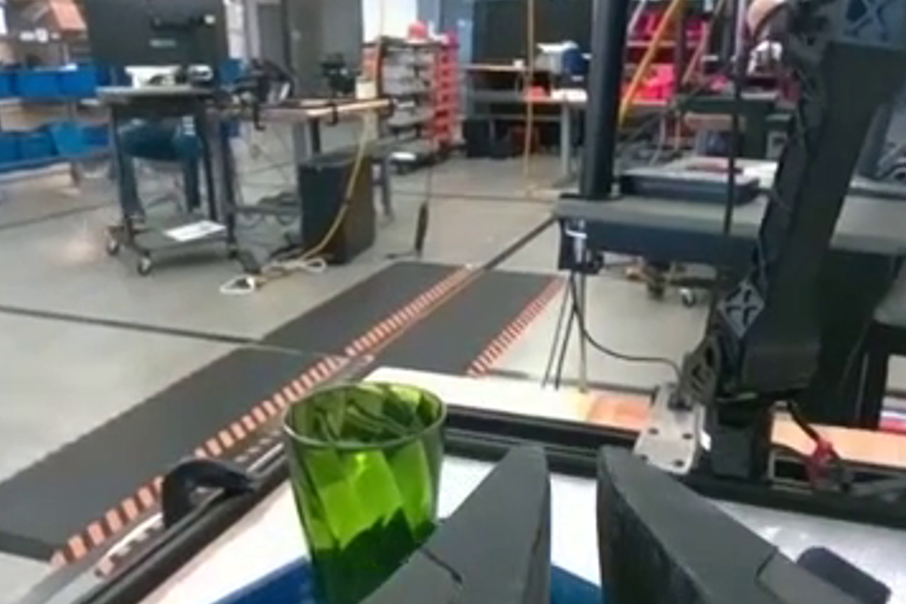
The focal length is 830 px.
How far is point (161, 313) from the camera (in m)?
3.86
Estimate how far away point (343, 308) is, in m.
3.90
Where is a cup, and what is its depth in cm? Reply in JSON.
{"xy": [397, 420], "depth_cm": 51.3}
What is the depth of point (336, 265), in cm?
463.8
